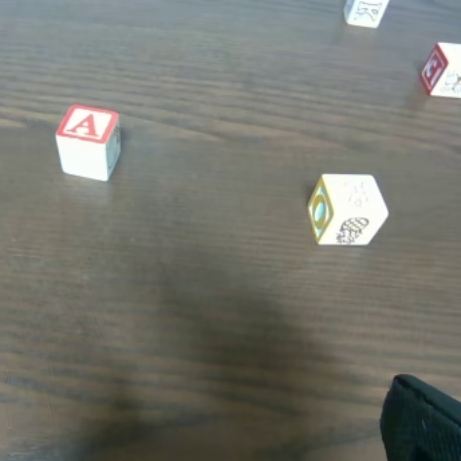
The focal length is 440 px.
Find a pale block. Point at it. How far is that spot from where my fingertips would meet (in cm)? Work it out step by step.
Where the fingertips would meet: pixel (176, 396), depth ≈ 9.5 cm
Pale block: pixel (89, 132), depth ≈ 25.1 cm
Ahead = object depth − fingertip depth = 25.1 − 9.5 = 15.6 cm
Right of the fingertips ≈ -5.2 cm
Down from the fingertips ≈ -9.7 cm
Distance = √(ahead² + right² + down²) = √(15.6² + (-5.2)² + (-9.7)²) = 19.1 cm
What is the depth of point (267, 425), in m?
0.193
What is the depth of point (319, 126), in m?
0.316
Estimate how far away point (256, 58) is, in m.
0.363
